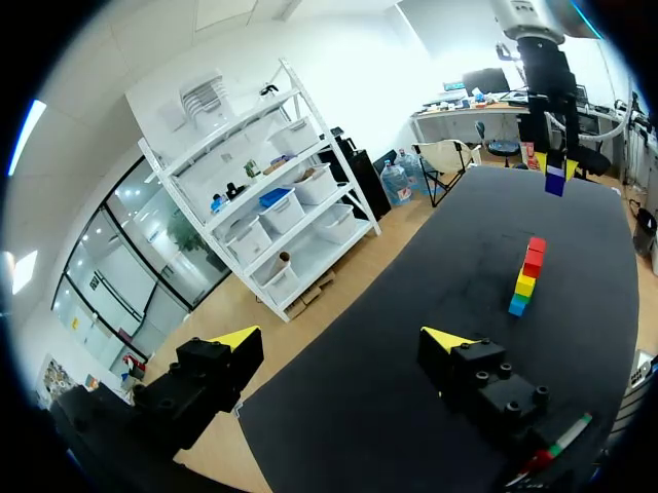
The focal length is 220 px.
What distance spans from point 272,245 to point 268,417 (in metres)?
1.18

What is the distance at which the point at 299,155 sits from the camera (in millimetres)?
1349

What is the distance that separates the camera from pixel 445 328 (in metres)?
0.35

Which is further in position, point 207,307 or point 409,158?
point 207,307

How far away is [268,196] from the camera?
1.55m

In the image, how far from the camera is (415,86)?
2192mm

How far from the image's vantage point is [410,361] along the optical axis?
0.34 m

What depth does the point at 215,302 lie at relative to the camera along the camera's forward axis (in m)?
2.39

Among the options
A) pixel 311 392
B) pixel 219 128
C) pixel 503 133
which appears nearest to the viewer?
pixel 311 392

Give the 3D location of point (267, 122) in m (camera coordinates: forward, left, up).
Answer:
(1.544, 0.606, 1.095)

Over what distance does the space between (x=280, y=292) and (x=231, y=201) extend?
74.5cm

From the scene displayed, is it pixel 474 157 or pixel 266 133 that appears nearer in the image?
pixel 474 157

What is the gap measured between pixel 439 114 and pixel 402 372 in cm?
259.2

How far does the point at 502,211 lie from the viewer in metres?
0.48

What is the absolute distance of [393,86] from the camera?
207.1cm

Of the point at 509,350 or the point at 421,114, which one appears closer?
the point at 509,350

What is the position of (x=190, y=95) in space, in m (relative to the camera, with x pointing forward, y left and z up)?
(0.859, 0.946, 0.997)

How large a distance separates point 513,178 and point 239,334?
2.833 ft

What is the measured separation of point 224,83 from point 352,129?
1374 mm

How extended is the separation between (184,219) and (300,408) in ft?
9.32

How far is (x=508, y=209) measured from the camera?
1.550 ft

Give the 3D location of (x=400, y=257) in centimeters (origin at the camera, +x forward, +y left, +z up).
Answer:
(55.4, -16.2, -1.7)

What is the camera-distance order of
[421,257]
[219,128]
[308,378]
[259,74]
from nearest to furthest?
[308,378] < [421,257] < [219,128] < [259,74]
